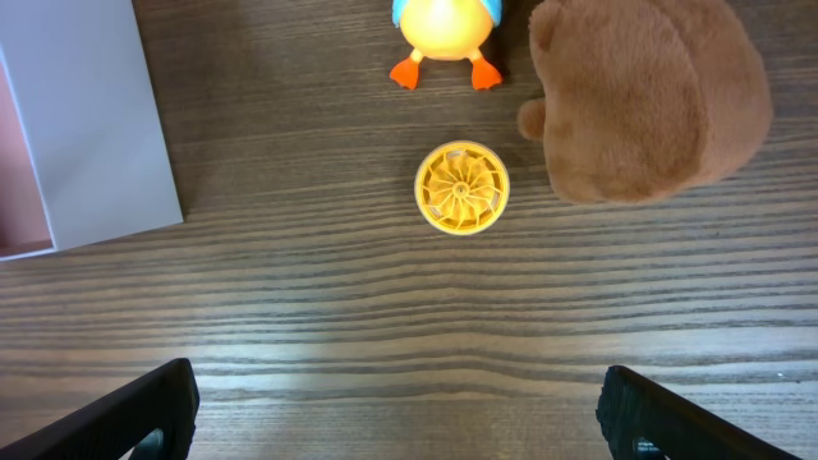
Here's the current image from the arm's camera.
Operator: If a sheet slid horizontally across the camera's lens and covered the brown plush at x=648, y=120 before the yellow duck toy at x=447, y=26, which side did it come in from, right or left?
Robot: right
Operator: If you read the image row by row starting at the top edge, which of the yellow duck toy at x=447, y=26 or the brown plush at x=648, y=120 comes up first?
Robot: the yellow duck toy
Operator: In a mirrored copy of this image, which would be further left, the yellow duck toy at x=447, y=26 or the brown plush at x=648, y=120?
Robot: the brown plush
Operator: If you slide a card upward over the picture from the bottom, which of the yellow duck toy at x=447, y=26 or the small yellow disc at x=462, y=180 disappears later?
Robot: the yellow duck toy
